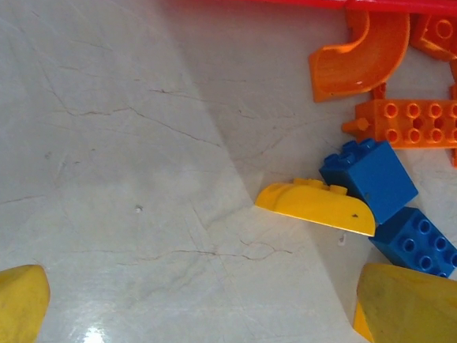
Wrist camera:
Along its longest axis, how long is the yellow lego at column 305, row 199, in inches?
2.4 in
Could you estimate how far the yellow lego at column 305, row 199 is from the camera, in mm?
170 mm
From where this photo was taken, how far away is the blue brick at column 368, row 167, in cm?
17.7 cm
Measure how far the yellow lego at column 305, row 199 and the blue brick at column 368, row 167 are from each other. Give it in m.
0.043 m
